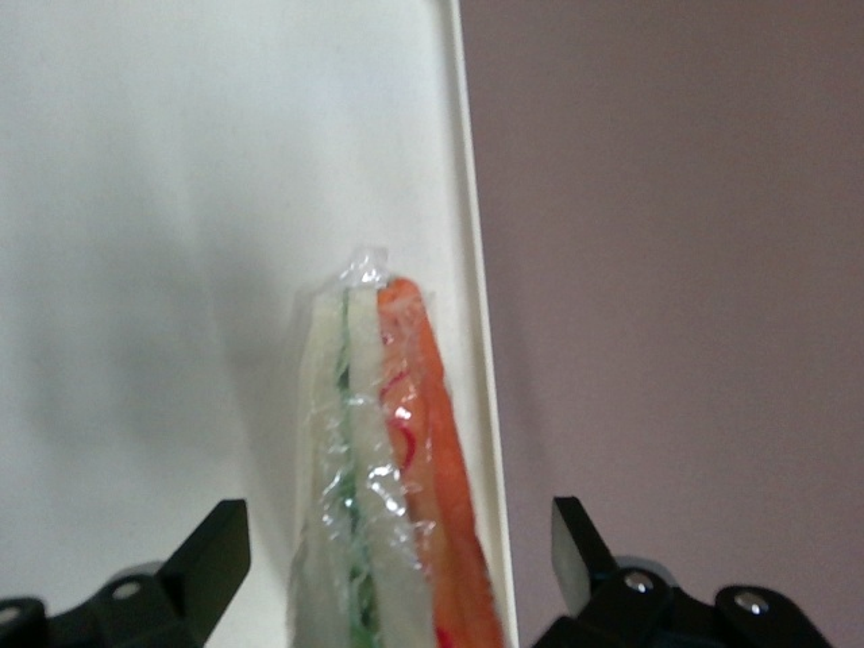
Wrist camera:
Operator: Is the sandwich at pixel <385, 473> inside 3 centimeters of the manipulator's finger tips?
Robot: Yes.
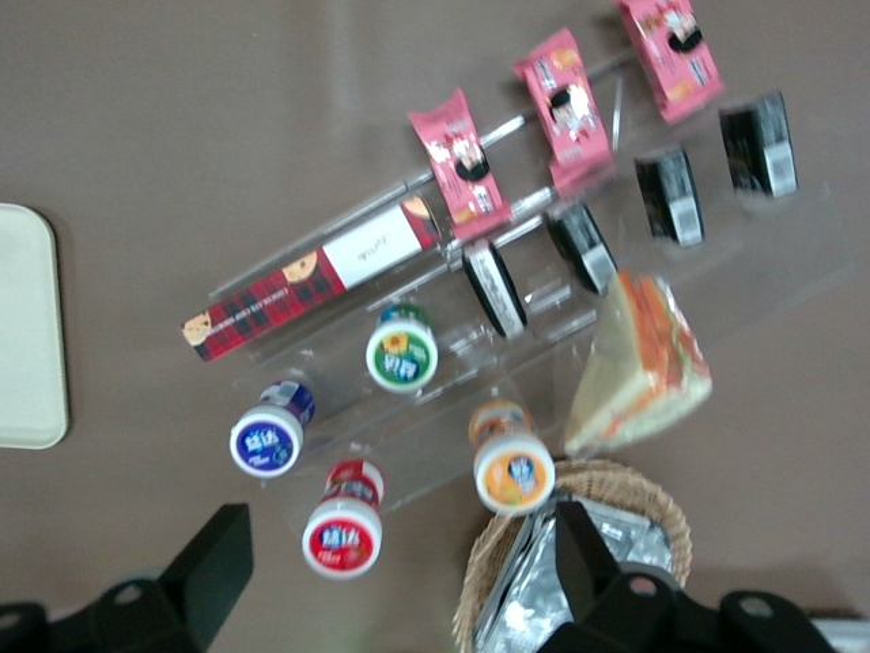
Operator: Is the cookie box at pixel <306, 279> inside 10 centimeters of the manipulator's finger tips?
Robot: No.
